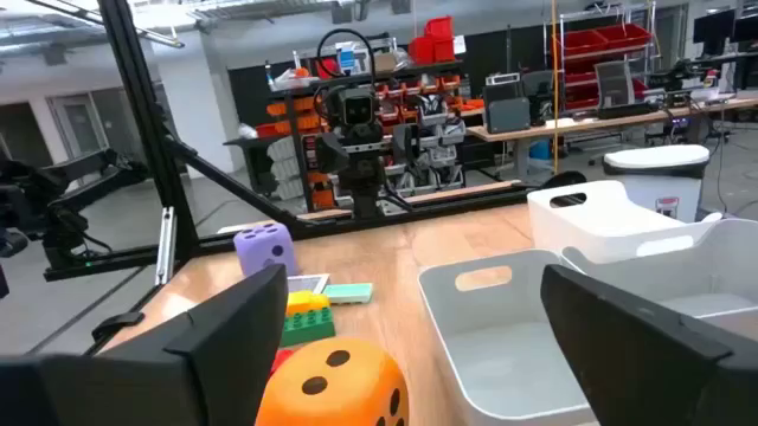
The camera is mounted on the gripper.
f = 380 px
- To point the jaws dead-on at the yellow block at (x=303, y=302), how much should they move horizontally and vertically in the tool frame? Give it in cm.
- Shift 10.2 cm left and 19.8 cm down.
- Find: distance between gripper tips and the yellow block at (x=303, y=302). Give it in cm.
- Around 36.6 cm to the yellow block at (x=303, y=302).
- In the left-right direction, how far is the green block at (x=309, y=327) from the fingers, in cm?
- For the green block at (x=309, y=327): 9.0 cm left.
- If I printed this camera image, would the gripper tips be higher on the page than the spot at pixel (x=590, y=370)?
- Yes.
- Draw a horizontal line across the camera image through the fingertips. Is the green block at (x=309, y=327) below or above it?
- In the camera image, the green block at (x=309, y=327) is below the fingertips.
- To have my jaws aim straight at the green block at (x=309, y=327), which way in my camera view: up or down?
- The answer is down.
